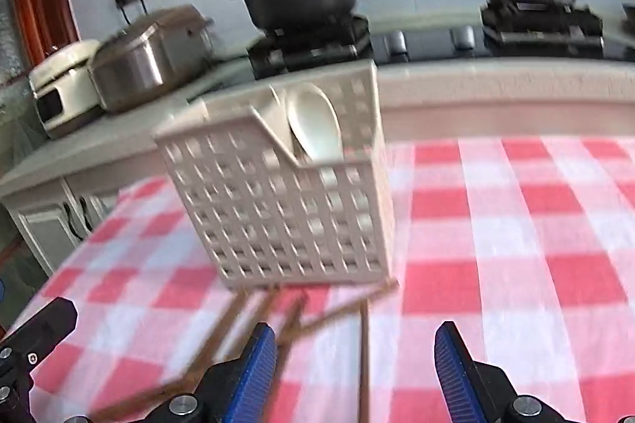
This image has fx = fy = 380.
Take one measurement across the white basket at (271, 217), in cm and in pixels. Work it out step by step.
Real span ≈ 16.1 cm
Edge pixels: (261, 81), (286, 283)
Span in the image = √((286 − 261)² + (283 − 81)²) = 204 px
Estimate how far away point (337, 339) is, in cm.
25.3
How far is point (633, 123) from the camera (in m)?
0.41
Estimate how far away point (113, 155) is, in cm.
56.7
